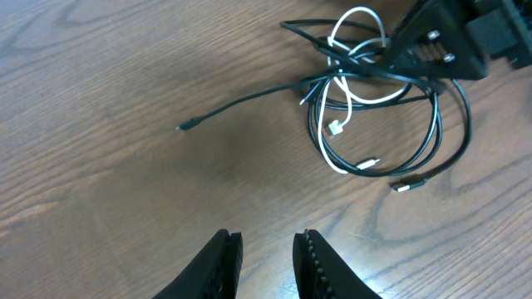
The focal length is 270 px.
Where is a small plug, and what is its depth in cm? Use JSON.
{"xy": [409, 183], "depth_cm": 29.4}
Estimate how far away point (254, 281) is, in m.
0.278
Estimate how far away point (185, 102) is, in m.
0.341
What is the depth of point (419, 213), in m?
0.286
